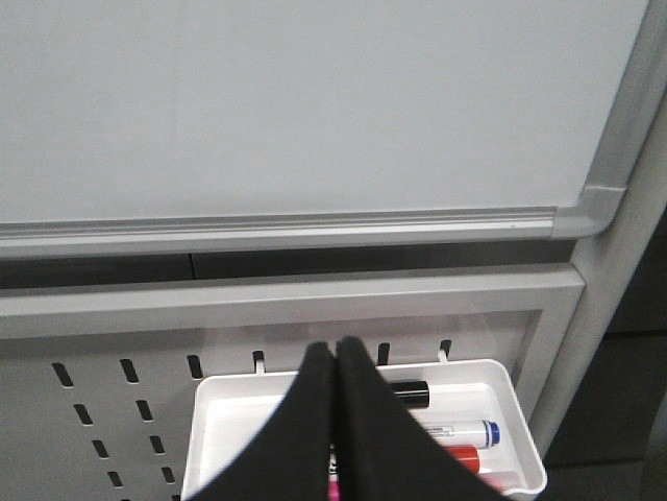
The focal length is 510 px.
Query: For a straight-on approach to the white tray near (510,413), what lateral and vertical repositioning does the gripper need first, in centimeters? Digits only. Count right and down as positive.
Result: 11.0, 14.4
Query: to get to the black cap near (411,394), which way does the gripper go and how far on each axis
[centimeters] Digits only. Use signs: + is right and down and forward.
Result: 5.0, 14.1, 17.9
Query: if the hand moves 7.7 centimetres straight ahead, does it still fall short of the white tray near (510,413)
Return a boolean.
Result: True
